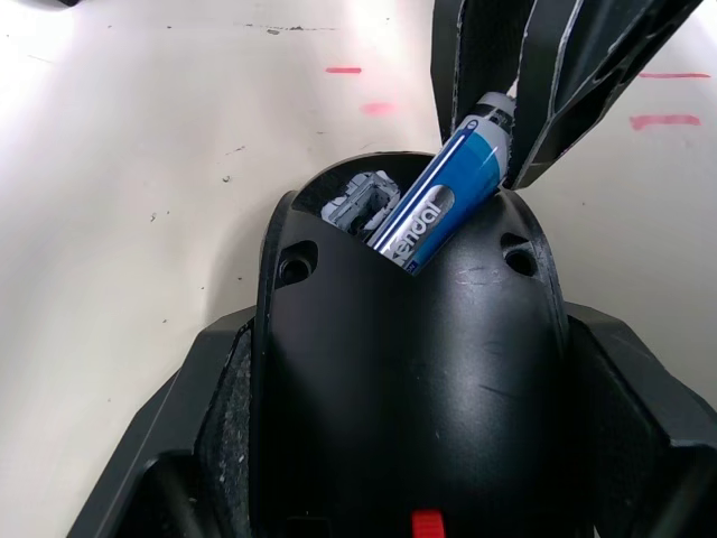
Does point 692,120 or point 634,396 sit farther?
point 692,120

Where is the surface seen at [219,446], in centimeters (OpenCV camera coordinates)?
(-2.0, 2.5, 6.1)

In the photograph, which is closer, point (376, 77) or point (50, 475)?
point (50, 475)

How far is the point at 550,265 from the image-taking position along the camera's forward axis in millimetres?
85

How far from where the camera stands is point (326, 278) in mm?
81

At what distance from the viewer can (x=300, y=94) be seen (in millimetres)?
148

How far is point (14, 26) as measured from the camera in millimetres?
164

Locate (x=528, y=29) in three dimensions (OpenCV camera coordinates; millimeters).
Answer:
(28, -40, 72)

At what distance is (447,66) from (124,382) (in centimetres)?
10.1

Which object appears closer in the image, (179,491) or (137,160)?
(179,491)

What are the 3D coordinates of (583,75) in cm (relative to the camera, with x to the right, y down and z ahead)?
(3.6, -3.1, 6.9)

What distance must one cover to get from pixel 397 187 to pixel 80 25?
0.156m

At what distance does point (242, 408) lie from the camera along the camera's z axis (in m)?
0.071

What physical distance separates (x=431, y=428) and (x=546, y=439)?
0.065 feet

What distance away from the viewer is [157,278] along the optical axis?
0.381 ft

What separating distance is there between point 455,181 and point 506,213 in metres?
0.012

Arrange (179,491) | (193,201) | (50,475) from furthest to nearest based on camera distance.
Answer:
(193,201)
(50,475)
(179,491)

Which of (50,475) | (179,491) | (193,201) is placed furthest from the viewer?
(193,201)

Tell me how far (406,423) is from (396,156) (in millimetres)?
53

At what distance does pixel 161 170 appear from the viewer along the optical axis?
0.133 meters

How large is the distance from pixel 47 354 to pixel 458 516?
10.1 centimetres

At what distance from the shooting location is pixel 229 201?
0.127 metres

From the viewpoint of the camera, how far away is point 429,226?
87 millimetres
